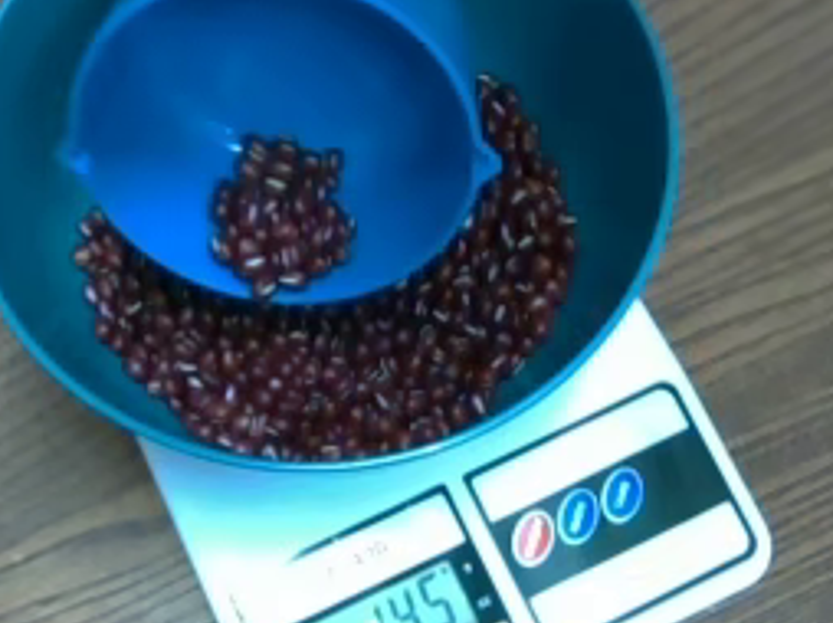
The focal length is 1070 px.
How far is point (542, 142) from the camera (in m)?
0.297
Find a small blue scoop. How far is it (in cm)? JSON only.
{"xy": [293, 18], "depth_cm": 23.0}
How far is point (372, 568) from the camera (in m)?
0.300
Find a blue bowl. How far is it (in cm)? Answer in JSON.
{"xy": [562, 40], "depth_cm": 27.9}
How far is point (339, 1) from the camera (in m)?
0.224
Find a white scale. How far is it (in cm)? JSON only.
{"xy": [424, 585], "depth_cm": 29.9}
